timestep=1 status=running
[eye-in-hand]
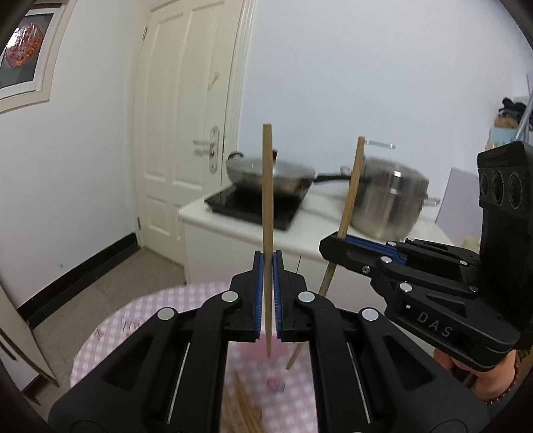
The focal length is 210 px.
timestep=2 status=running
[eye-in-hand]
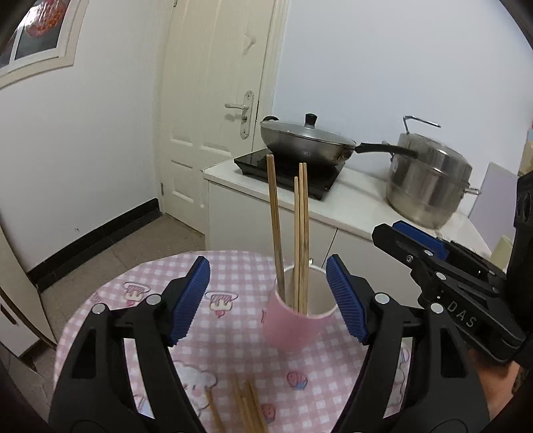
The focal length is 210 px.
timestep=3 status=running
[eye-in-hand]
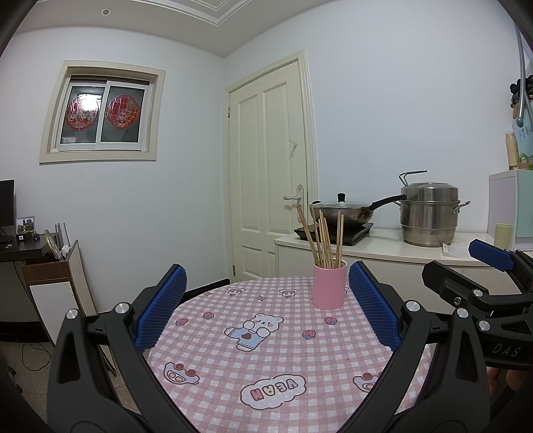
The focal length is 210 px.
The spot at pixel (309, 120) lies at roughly 127 centimetres from the camera.
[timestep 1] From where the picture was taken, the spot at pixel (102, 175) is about 112 centimetres away.
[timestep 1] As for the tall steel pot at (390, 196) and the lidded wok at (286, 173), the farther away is the lidded wok.
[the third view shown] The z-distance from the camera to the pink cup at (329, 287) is 42 centimetres.
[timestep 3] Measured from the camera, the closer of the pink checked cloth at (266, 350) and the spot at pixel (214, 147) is the pink checked cloth at (266, 350).
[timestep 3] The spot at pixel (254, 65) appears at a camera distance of 158 centimetres.
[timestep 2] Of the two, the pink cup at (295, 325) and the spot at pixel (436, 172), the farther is the spot at pixel (436, 172).
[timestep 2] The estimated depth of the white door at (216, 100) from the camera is 100 centimetres.
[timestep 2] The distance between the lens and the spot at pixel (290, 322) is 20 centimetres.
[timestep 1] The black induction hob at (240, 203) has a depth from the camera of 63 centimetres.
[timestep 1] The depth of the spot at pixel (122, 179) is 131 centimetres.
